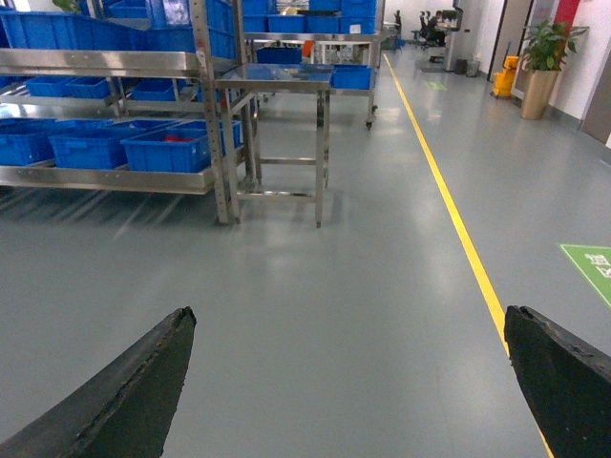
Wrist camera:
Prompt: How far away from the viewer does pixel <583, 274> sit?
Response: about 1.81 m

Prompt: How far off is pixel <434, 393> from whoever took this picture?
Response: about 1.24 m

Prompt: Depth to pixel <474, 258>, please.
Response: about 1.91 m

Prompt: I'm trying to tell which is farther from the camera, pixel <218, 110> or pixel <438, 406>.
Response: pixel <218, 110>

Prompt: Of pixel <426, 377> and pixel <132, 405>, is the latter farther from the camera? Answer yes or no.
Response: no

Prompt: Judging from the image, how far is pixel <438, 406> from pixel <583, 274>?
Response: about 1.13 m

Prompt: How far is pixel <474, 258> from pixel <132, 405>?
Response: about 2.02 m

